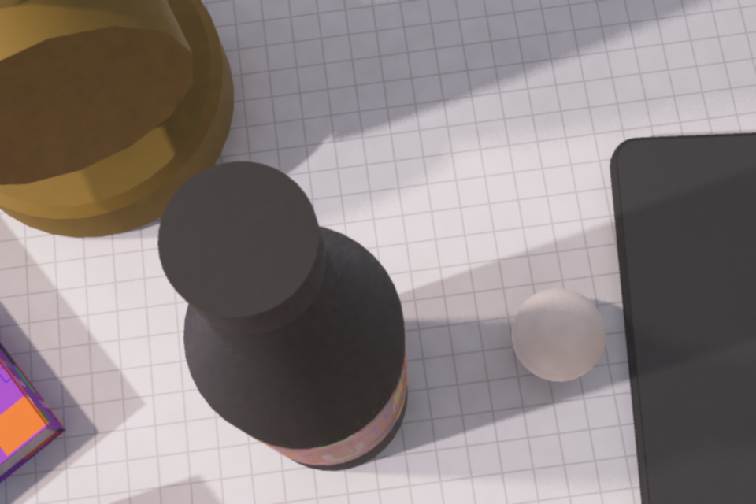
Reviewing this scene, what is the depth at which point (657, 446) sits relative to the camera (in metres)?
0.401

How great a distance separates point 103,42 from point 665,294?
9.18 inches

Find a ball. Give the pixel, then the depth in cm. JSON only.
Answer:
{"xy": [558, 335], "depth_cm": 38.6}

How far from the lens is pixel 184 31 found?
0.423 m

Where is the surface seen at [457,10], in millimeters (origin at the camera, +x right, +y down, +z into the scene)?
(34, -105, 459)

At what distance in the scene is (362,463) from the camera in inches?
16.01

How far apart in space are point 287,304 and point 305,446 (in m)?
0.105

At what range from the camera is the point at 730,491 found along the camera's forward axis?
0.396m

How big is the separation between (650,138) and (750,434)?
0.407ft

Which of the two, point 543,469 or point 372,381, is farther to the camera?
point 543,469

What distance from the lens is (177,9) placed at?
0.425 metres

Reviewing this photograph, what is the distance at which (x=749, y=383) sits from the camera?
0.406m

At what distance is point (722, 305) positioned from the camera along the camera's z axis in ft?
1.358

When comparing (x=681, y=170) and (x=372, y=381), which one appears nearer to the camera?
(x=372, y=381)

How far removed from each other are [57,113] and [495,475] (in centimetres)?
21.0

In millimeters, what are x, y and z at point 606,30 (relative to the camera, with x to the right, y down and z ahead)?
(99, -96, 455)

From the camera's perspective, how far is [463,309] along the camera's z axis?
0.425 metres

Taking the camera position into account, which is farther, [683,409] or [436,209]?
[436,209]
